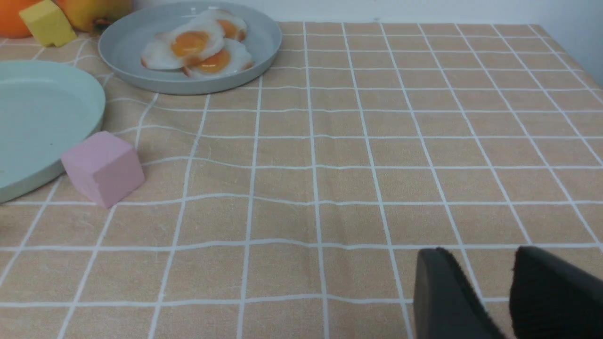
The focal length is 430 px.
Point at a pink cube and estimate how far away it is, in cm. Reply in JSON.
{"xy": [103, 169], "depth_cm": 30.2}
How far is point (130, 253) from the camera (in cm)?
29.0
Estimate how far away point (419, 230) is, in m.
0.318
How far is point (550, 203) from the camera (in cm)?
34.4
